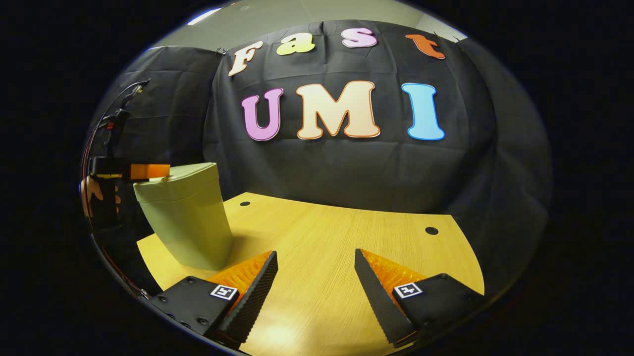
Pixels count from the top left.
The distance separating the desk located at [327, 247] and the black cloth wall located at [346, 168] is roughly 37.2 centimetres.
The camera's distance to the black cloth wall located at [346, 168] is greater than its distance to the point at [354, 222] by 10.2 centimetres.
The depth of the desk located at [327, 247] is 41.5 centimetres.
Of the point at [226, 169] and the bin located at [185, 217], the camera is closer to the bin located at [185, 217].
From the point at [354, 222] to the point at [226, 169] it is 84.6 centimetres.
